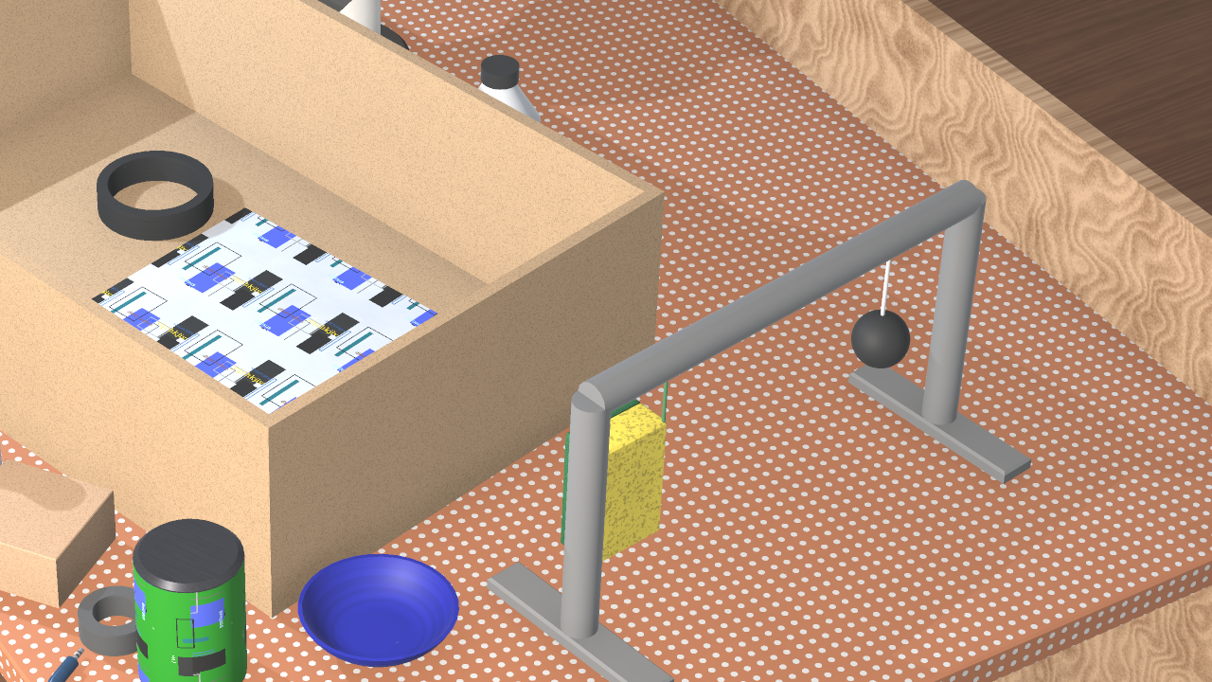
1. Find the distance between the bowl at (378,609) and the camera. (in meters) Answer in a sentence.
The distance between the lens and the bowl at (378,609) is 2.41 m.
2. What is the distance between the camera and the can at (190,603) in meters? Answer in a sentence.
The distance between the lens and the can at (190,603) is 2.27 m.
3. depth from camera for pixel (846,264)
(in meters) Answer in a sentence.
The camera is separated from pixel (846,264) by 2.39 m.
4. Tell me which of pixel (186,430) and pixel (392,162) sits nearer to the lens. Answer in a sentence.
Weighing pixel (186,430) against pixel (392,162) for camera distance, the nearer is pixel (186,430).
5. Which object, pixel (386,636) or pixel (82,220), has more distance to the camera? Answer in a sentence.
As for pixel (386,636) and pixel (82,220), the farther away is pixel (82,220).
